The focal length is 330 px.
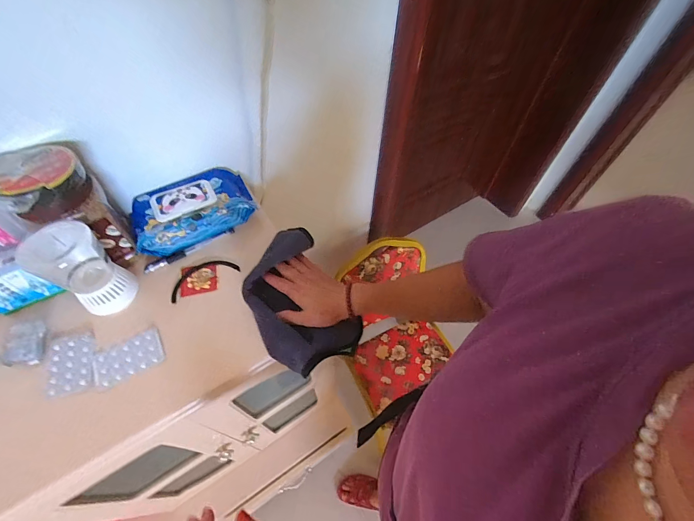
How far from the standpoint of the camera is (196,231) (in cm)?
51.7

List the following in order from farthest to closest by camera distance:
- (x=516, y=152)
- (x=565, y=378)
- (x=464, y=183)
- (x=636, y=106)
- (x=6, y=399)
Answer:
1. (x=464, y=183)
2. (x=516, y=152)
3. (x=636, y=106)
4. (x=6, y=399)
5. (x=565, y=378)

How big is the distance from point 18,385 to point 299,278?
39.6cm

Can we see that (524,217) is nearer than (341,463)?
No

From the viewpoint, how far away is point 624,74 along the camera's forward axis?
1.00 m

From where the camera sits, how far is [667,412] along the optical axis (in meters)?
0.15

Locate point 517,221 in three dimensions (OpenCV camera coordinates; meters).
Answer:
(0.897, -0.203, 1.725)

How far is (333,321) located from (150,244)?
304 millimetres

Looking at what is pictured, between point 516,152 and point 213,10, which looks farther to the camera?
point 516,152

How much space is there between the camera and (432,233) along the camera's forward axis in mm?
1890

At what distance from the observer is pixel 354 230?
3.414 ft

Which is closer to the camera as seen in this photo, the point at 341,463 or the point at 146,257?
the point at 146,257

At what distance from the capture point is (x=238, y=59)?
19.03 inches

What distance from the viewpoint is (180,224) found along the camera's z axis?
505 millimetres

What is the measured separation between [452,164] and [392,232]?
1.545 feet

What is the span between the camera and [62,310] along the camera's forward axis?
46.9cm

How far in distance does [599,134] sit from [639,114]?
118 millimetres

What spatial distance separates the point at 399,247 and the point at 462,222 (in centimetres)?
102.4

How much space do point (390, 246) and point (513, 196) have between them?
1.02 meters

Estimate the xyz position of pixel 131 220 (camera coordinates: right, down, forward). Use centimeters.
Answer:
(-34.0, -6.4, 51.7)

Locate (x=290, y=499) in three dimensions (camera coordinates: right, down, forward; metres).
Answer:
(-0.184, 0.780, 1.068)

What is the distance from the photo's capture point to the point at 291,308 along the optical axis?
465 millimetres

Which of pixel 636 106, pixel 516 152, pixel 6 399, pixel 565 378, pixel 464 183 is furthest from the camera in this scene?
pixel 464 183
